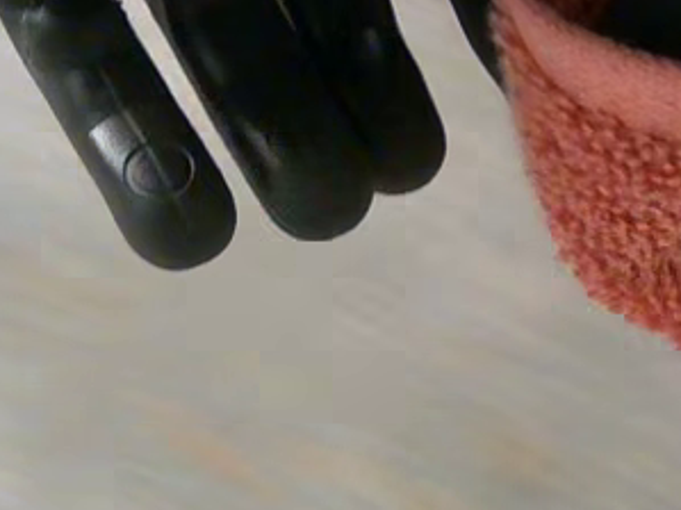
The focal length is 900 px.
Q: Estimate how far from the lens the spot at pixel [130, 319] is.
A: approx. 63.3cm
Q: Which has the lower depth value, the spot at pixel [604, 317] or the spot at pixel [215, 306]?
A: the spot at pixel [604, 317]
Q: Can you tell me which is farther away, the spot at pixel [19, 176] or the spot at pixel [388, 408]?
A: the spot at pixel [19, 176]
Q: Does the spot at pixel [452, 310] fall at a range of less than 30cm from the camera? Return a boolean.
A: false
